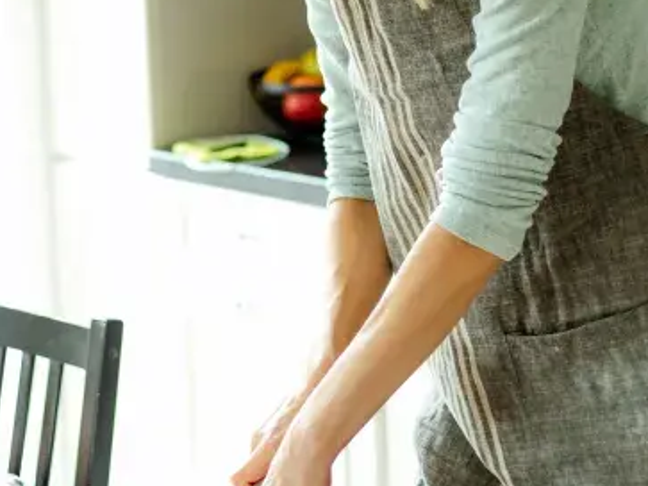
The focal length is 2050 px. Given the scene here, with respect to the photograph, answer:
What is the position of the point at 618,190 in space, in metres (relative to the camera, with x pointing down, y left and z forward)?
(-0.05, -0.27, 1.86)

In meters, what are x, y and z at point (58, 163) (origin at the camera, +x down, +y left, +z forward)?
(-0.14, 0.48, 3.67)

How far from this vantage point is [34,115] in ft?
12.0

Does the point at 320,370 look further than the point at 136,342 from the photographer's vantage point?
No

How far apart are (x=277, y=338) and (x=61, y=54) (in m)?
0.72

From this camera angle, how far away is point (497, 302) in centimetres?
191

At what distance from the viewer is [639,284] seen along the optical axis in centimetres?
188

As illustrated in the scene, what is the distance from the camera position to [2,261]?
3.66 m

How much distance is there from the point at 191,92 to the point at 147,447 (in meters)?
0.63

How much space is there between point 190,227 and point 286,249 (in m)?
0.24

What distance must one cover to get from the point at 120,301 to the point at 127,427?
0.23 metres

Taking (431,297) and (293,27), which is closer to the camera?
(431,297)

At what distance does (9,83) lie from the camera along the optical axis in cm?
361

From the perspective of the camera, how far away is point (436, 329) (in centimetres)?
172

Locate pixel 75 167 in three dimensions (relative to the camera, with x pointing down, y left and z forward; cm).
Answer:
(-13, 44, 364)

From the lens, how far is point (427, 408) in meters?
2.09

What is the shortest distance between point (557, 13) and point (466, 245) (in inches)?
8.1

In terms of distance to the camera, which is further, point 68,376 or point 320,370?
point 68,376

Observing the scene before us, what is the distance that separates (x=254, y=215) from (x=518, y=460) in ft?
4.34

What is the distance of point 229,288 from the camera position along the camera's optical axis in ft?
10.8

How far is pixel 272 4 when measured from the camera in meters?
3.52
